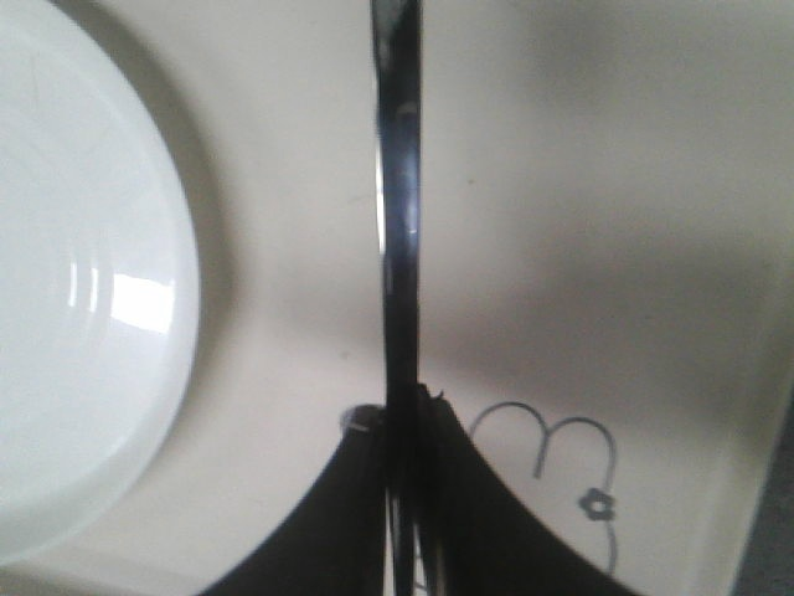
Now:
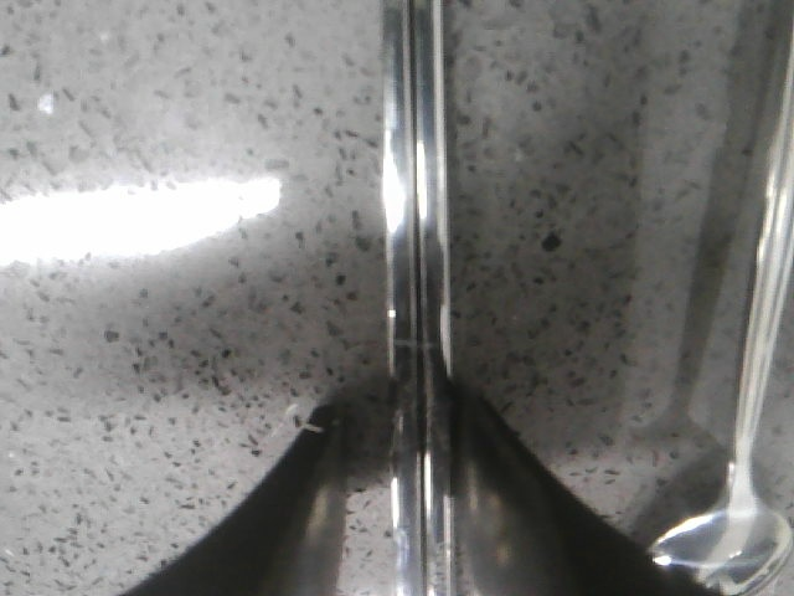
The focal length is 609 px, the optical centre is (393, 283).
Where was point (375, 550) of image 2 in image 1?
out of view
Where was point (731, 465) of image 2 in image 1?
out of view
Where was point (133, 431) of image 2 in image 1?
out of view
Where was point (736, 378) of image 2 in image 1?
out of view
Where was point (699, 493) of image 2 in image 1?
out of view
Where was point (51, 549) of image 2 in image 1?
out of view
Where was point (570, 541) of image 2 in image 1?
on the gripper
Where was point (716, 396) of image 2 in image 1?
out of view
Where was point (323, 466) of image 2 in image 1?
on the gripper
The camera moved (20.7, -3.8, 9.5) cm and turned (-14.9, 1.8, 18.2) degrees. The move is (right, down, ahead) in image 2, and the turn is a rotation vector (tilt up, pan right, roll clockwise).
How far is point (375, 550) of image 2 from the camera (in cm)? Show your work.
In image 1: out of view, so can't triangulate
Depth by eye ~ 13.6 cm
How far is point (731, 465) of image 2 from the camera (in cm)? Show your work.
In image 1: out of view, so can't triangulate
Depth by eye ~ 13.3 cm
